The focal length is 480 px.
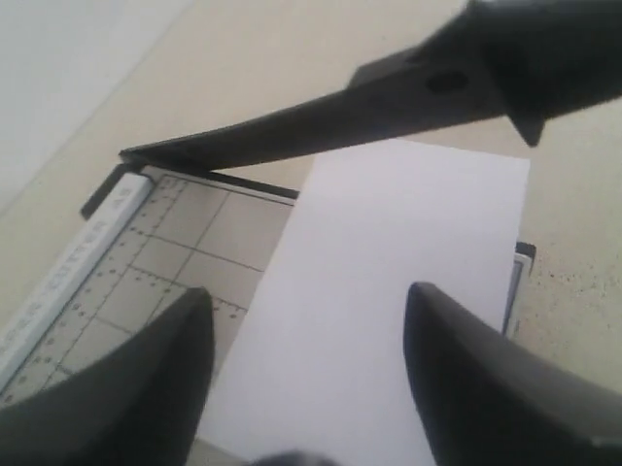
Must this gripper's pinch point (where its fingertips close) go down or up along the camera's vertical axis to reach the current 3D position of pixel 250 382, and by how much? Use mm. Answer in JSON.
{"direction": "down", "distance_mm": 39}

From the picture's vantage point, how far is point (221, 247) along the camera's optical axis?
0.248 meters

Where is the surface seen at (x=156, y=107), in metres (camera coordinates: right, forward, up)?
(-0.130, 0.412, 0.089)

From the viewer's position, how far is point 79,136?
41.8 centimetres

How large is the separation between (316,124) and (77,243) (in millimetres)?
158

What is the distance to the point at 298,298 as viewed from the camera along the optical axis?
8.57 inches

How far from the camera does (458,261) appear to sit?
0.207m

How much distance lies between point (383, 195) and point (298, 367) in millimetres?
96

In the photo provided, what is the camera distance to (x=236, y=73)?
41.0 cm

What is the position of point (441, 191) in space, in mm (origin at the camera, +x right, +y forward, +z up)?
(65, 235, 10)

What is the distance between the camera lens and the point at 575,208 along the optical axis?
24.9cm

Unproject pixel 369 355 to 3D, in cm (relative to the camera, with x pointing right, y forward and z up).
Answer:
(2.5, 19.3, -5.8)

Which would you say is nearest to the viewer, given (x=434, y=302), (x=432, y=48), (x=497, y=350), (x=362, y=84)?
(x=497, y=350)

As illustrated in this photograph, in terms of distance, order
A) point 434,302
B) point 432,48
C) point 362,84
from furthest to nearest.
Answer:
1. point 362,84
2. point 432,48
3. point 434,302

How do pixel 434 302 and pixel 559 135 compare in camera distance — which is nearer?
pixel 434 302

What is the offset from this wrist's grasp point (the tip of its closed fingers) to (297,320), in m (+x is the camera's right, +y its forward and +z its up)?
(-0.007, 0.091, -0.017)

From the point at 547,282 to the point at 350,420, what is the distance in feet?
0.391

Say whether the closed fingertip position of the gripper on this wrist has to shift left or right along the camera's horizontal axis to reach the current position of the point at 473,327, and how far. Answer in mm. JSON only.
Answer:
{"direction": "right", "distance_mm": 30}

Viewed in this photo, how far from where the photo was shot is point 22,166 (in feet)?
1.282

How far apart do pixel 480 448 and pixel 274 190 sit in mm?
198

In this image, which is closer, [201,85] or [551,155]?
[551,155]

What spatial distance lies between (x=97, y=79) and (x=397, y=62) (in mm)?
349

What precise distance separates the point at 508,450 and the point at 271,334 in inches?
6.00

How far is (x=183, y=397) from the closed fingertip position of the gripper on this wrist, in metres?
0.037

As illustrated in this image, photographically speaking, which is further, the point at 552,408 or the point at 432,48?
the point at 432,48

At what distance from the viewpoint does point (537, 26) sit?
0.126 metres

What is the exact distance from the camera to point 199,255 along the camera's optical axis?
0.249 meters
